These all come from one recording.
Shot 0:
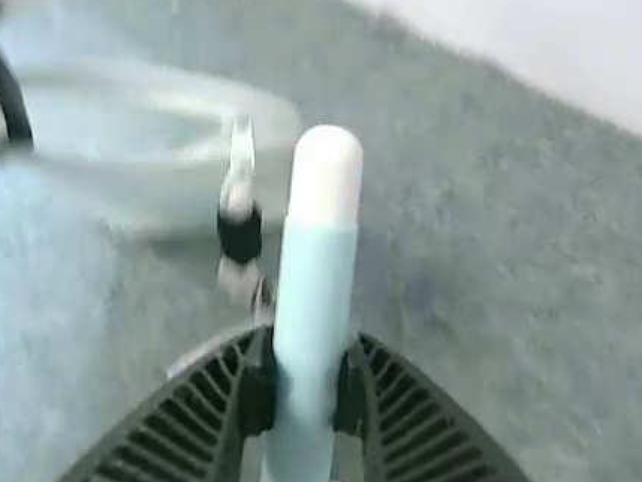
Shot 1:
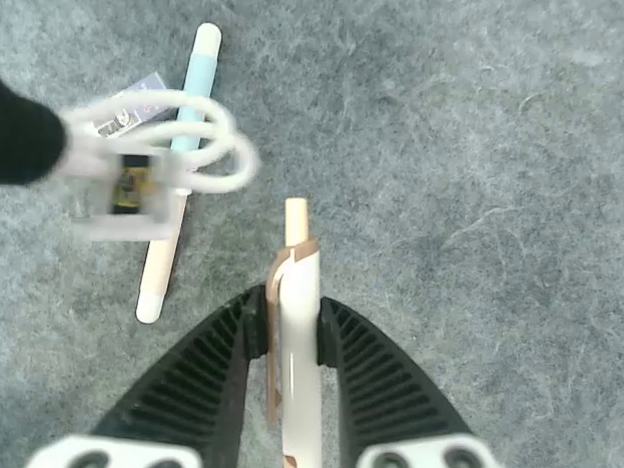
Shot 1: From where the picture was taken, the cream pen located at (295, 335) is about 125 mm away.
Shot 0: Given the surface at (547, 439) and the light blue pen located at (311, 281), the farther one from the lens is the surface at (547, 439).
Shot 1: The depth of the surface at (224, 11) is 223 mm.
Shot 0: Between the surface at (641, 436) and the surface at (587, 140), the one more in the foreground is the surface at (641, 436).
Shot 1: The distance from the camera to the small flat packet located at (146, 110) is 217 mm.
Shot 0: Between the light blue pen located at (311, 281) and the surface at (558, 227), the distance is 371 mm.
